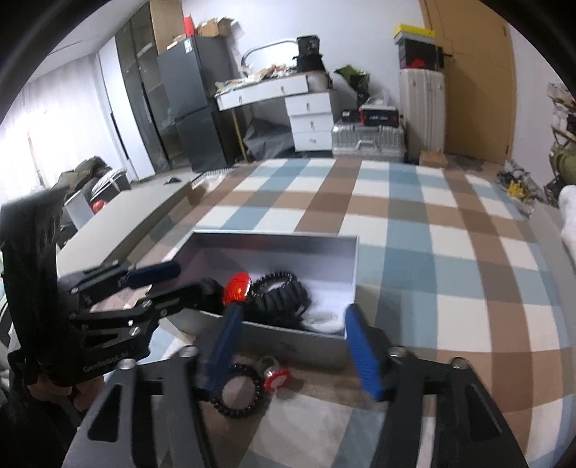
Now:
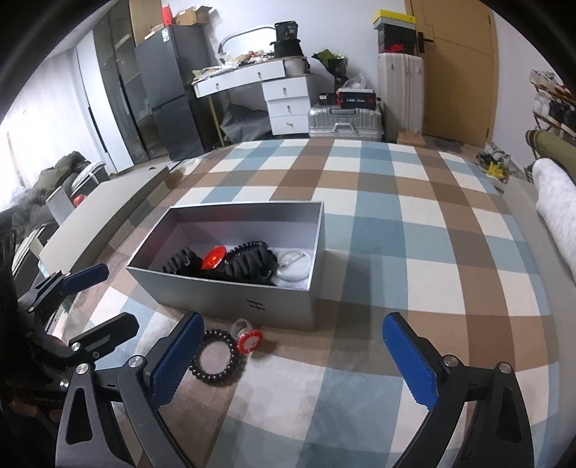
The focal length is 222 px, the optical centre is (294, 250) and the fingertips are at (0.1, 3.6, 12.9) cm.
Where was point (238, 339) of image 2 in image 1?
[265, 377]
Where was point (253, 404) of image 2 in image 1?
[277, 440]
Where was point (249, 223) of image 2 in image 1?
[278, 253]
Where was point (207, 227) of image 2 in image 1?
[232, 254]
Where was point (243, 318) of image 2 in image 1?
[271, 355]
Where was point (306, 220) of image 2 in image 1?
[341, 254]
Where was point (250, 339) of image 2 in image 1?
[278, 378]
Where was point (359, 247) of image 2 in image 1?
[390, 282]
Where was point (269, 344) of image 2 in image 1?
[297, 382]
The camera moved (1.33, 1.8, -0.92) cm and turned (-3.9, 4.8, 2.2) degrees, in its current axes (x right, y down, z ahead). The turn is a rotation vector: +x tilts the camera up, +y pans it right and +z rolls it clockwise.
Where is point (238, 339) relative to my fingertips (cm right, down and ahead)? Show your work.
Same point in image 1: (265, 377)
Lens distortion: too large to triangulate
Estimated depth ≈ 16.5 cm
Right of the camera ≈ -4.5 cm
Down from the camera ≈ 7.2 cm
Offset = (right, down, depth) - fingertips = (-4.5, 7.2, 16.5) - (0.1, 3.6, 12.9) = (-4.6, 3.6, 3.6) cm
Is that point where the fingertips would close? no
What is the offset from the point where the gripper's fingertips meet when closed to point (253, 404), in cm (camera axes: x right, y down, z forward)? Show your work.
Same point in image 1: (277, 440)
Lens distortion: too large to triangulate
Estimated depth ≈ 13.9 cm
Right of the camera ≈ -3.2 cm
Down from the camera ≈ 11.9 cm
Offset = (right, down, depth) - fingertips = (-3.2, 11.9, 13.9) - (0.1, 3.6, 12.9) = (-3.3, 8.3, 1.0) cm
Is that point where the fingertips would close? no
